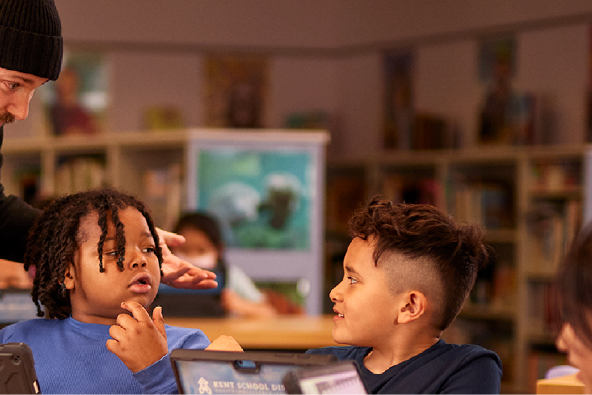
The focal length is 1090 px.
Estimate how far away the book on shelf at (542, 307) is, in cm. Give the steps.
Edges: (543, 280), (545, 341)
Actual span ≈ 34.5 cm
Span in pixels = √((545 − 543)² + (341 − 280)²) = 61 px
Distance from the camera = focal length × actual span / span in pixels = 1090 × 34.5 / 61 = 616.5 cm
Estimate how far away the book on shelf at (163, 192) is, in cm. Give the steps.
Edges: (171, 164), (169, 229)
Actual span ≈ 32.9 cm
Span in pixels = √((171 − 169)² + (229 − 164)²) = 65 px
Distance from the camera = focal length × actual span / span in pixels = 1090 × 32.9 / 65 = 551.7 cm
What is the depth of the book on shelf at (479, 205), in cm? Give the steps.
Edges: (451, 207), (514, 207)
Actual span ≈ 36.7 cm
Span in pixels = 514 − 451 = 63 px
Distance from the camera = focal length × actual span / span in pixels = 1090 × 36.7 / 63 = 635.0 cm
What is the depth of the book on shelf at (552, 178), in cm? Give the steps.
Edges: (528, 177), (582, 175)
Actual span ≈ 29.1 cm
Span in pixels = √((582 − 528)² + (177 − 175)²) = 54 px
Distance from the camera = focal length × actual span / span in pixels = 1090 × 29.1 / 54 = 587.4 cm
